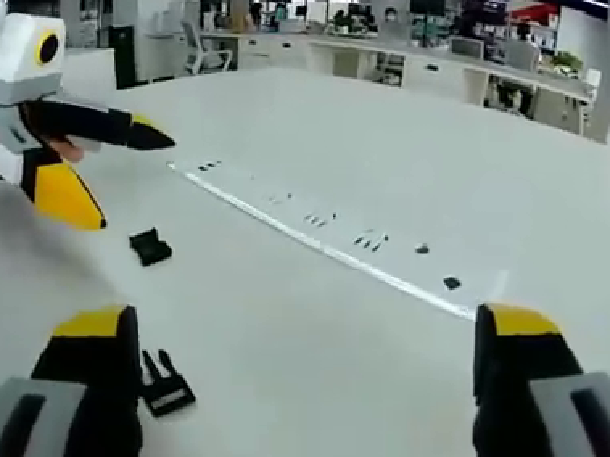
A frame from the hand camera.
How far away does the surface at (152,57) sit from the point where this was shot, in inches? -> 151.1 inches
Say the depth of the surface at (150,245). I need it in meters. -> 0.200 meters
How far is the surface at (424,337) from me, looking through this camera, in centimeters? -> 15.9 centimeters
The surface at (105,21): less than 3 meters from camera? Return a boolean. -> false
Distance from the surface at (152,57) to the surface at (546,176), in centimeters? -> 477.8 centimeters
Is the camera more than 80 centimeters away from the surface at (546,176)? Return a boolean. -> false
